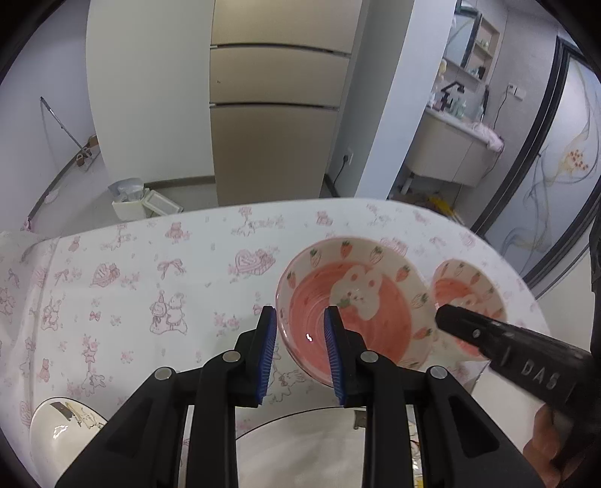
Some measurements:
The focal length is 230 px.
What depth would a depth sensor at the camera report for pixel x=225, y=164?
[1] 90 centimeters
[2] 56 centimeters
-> [1]
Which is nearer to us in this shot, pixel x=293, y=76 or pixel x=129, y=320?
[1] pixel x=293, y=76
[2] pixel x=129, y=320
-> [2]
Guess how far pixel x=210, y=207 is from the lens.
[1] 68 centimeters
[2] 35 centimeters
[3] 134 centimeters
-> [3]
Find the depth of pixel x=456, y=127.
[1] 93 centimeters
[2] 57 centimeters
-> [1]
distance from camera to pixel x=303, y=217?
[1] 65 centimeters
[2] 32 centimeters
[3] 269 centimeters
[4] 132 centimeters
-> [2]
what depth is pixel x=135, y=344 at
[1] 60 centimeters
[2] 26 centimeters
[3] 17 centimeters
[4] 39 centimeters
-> [3]
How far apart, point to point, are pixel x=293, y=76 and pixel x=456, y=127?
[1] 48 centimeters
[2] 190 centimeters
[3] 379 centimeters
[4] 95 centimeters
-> [4]
